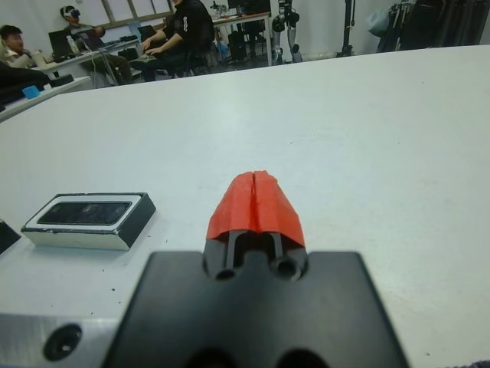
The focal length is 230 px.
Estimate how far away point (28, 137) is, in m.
0.478
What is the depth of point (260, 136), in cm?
30.8
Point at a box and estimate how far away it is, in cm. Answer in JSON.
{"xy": [77, 238], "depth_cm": 18.4}
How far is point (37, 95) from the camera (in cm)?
89.3
